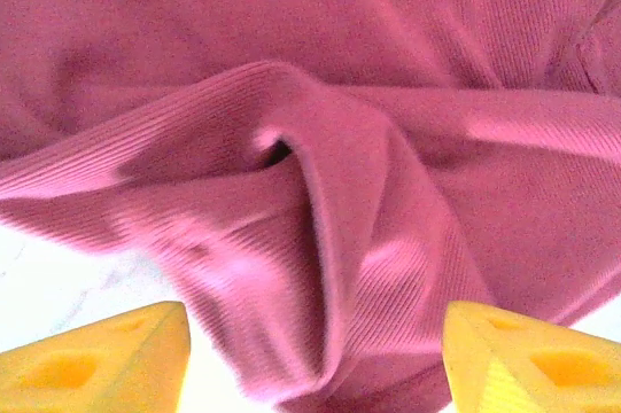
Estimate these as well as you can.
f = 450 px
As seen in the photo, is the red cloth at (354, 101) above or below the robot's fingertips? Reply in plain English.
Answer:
The red cloth at (354, 101) appears above the robot's fingertips in the photo.
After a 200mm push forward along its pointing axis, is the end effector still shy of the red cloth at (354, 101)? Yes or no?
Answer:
no
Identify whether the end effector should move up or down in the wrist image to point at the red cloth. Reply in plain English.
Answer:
Looks like up.
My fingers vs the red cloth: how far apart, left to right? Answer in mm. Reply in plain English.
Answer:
Maybe 13mm right.
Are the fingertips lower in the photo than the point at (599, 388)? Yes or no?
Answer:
No.
